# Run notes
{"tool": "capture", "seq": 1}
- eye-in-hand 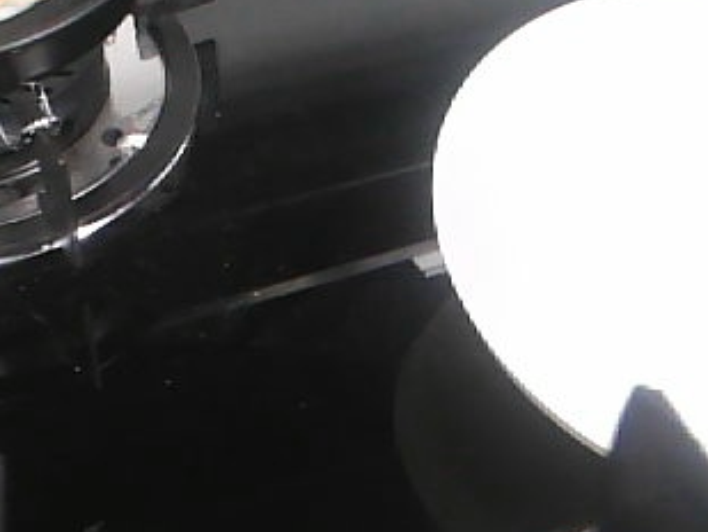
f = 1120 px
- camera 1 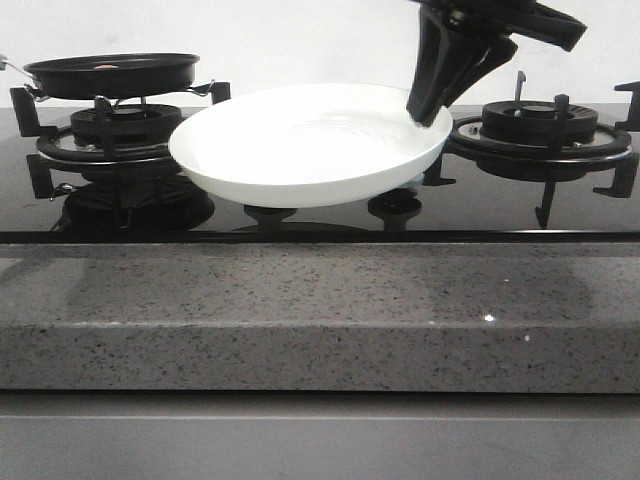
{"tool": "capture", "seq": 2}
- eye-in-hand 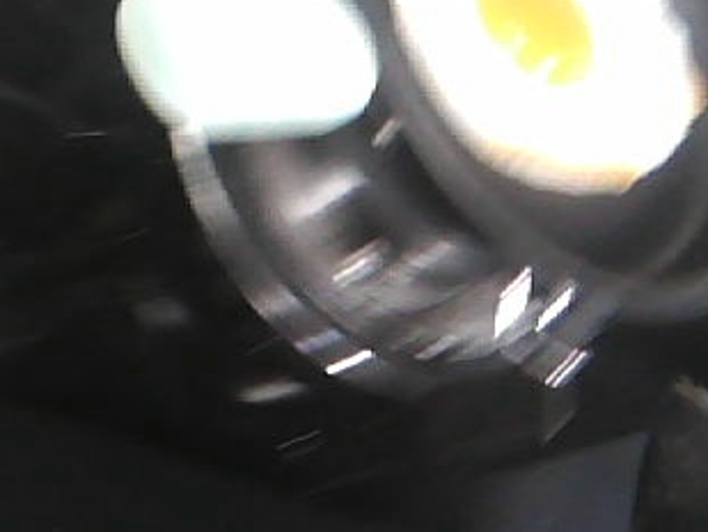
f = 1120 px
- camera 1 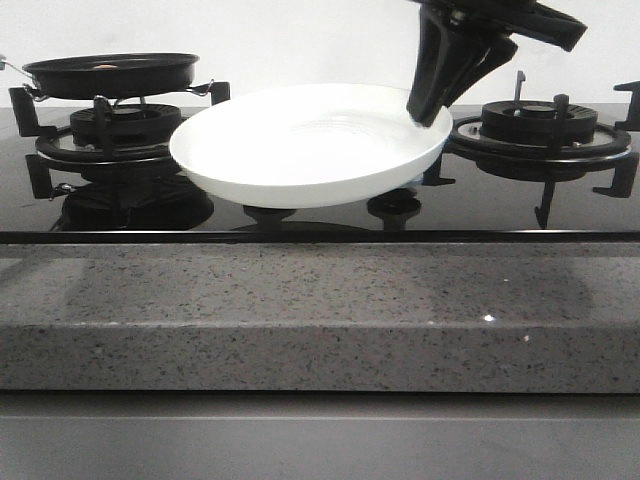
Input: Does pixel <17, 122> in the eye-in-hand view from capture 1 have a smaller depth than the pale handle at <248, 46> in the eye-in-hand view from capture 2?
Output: No
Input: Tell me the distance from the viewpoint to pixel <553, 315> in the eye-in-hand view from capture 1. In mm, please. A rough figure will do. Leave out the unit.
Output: 320
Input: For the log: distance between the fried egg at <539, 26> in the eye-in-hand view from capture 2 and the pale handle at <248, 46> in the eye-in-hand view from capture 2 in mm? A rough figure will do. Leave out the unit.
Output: 132
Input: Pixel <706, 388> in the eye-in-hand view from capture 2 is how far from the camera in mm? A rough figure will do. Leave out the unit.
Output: 421
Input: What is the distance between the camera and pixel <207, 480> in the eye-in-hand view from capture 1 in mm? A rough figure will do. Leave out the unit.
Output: 324
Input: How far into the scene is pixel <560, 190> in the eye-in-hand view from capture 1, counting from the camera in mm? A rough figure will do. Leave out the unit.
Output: 341
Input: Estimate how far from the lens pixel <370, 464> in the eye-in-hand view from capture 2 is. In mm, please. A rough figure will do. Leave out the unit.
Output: 320
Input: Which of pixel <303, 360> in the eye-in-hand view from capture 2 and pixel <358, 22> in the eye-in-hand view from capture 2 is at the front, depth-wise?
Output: pixel <358, 22> in the eye-in-hand view from capture 2
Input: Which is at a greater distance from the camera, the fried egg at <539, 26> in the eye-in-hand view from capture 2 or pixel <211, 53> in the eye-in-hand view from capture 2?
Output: fried egg at <539, 26> in the eye-in-hand view from capture 2
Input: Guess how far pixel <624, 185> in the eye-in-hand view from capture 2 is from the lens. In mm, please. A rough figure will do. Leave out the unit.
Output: 316
